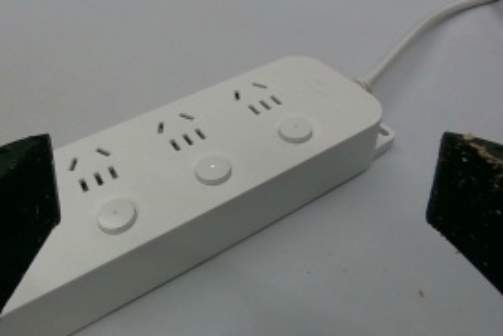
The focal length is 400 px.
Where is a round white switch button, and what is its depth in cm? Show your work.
Pixel: (118, 215)
Opposite edges: (98, 216), (136, 216)
Apparent span = 136 - 98 = 38 px
Physical span: about 1.4 cm
Depth = focal length * physical span / apparent span = 400 * 1.4 / 38 = 14.7 cm
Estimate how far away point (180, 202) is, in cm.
15.0
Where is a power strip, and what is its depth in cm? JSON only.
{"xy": [180, 180], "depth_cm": 15.7}
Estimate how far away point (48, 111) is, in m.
0.246
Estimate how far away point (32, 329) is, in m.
0.133
